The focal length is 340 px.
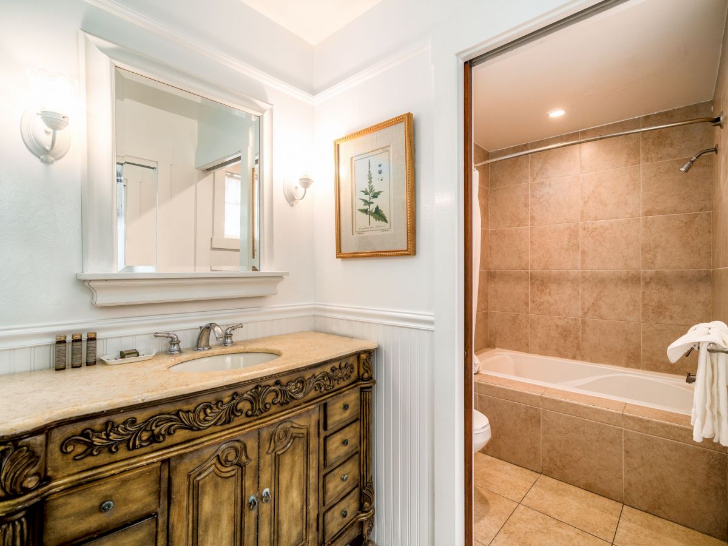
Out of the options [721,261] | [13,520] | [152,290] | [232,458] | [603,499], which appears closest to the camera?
[13,520]

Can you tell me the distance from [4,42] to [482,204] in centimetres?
309

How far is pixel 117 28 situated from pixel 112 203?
675 millimetres

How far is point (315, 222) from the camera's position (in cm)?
202

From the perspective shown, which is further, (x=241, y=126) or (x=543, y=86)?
(x=543, y=86)

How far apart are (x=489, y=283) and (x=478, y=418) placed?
5.52ft

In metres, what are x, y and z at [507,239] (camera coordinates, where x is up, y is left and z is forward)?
(0.31, -1.34, 3.18)

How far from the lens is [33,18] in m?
1.15

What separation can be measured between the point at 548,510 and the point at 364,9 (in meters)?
2.84

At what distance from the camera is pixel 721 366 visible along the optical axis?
110 centimetres

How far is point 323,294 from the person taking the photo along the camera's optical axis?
1.98 m

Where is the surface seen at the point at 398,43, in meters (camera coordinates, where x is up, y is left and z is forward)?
(1.07, -0.16, 1.60)

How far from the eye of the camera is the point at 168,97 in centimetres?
146

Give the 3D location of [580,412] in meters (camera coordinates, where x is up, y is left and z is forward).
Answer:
(-0.84, -1.30, 2.04)

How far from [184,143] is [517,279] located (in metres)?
2.81

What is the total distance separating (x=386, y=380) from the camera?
165 cm

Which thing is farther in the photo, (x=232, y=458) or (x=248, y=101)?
(x=248, y=101)

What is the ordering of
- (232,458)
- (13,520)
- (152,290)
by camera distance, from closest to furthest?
(13,520) → (232,458) → (152,290)

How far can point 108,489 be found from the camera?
34.3 inches

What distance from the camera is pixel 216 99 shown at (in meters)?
1.59

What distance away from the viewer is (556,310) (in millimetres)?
2904

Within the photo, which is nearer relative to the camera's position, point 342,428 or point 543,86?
point 342,428

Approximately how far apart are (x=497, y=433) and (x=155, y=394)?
7.33 feet
